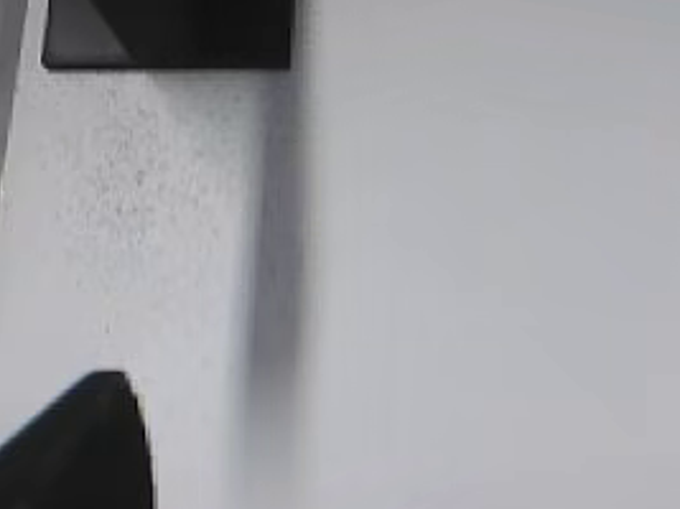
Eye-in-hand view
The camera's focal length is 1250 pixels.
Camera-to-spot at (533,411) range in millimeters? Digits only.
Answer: 363
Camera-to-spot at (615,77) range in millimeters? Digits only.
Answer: 388
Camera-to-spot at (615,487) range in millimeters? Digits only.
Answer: 354
